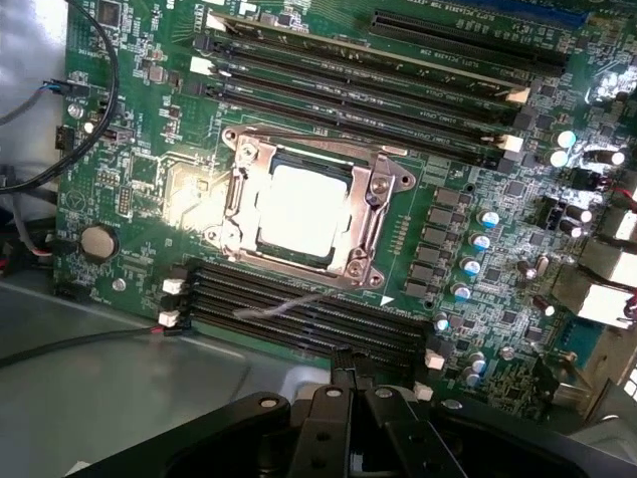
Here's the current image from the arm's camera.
Question: Estimate how far from the lens point [145, 45] is.
Answer: About 7.9 inches

Question: Estimate the real-world distance between point [72, 226] and point [145, 45].
Answer: About 4.4 inches

Question: How big is the depth gap between point [72, 226] and point [578, 125]?
Answer: About 1.8 inches

Question: i need the depth for point [187, 213]
Answer: About 8.7 inches

Question: At what distance from the camera does point [634, 202] appear?
Answer: About 7.0 inches

Question: Tell me the distance from the viewpoint to point [247, 155].
Answer: About 8.0 inches

Question: distance camera point [286, 122]
Answer: About 7.9 inches

